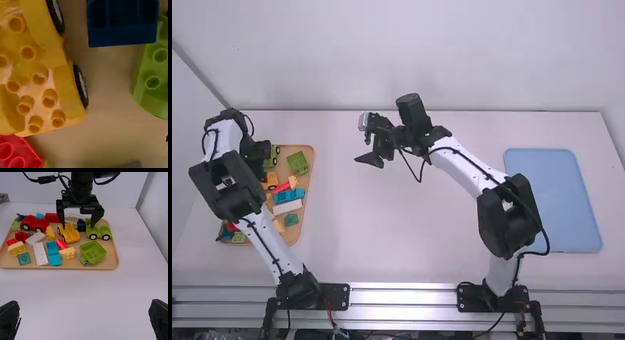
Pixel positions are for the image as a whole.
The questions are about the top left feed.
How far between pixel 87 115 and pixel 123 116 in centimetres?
2.8

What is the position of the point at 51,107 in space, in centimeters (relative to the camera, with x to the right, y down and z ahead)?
(-2.0, 1.4, 12.5)

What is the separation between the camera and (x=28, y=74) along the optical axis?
11.7 centimetres

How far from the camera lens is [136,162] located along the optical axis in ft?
0.605

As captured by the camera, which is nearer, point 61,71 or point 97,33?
point 97,33

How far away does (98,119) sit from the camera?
6.36 inches

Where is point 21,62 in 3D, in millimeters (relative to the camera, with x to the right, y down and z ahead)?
(-36, -12, 114)

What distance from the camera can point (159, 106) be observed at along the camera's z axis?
0.123 metres

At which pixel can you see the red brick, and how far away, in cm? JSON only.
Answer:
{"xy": [10, 158], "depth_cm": 15.3}

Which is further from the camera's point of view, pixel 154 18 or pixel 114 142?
pixel 114 142

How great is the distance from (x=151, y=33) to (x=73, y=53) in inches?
2.18

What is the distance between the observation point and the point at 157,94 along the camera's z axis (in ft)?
0.406

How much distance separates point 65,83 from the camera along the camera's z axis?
0.117 metres

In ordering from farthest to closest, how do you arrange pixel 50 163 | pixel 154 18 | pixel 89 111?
1. pixel 50 163
2. pixel 89 111
3. pixel 154 18

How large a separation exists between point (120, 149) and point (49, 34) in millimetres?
119

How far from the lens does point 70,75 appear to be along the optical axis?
11.7 cm

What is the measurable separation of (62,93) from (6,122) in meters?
0.038

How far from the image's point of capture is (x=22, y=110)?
4.97 inches
